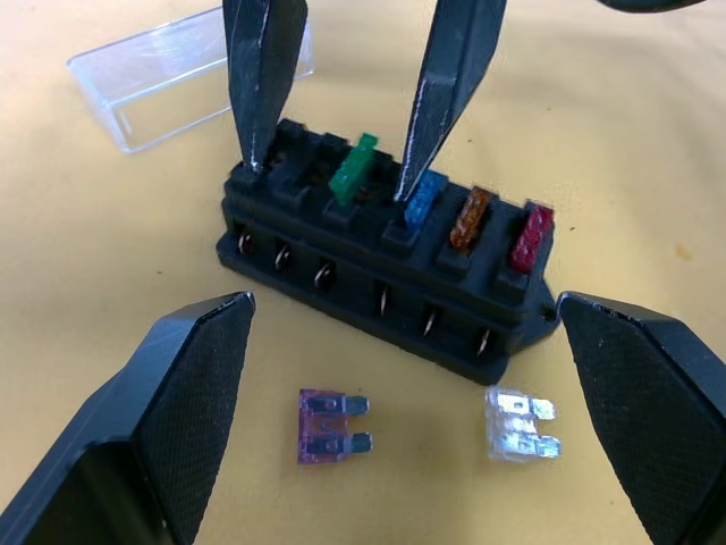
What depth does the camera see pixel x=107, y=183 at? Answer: 17.3 cm
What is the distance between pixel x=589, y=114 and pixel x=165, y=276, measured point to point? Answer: 19.8 cm
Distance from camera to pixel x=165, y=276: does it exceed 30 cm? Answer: nope
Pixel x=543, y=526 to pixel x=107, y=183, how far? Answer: 18.7 cm
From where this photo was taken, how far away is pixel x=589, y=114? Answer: 20.9 cm
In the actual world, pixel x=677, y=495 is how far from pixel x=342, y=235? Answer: 9.3 cm
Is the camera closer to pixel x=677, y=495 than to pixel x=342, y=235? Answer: yep
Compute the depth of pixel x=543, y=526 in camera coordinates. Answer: 11.2 cm
